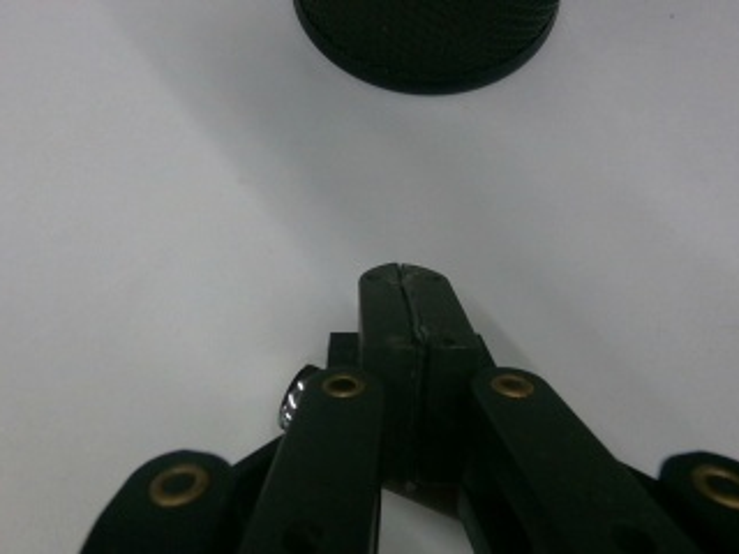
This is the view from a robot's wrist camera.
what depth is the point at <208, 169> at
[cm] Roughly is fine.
14 cm
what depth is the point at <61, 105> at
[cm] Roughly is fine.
14 cm
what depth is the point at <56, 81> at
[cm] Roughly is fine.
15 cm
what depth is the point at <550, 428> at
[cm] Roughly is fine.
6 cm
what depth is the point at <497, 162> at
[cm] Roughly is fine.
14 cm
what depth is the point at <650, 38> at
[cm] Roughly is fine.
15 cm
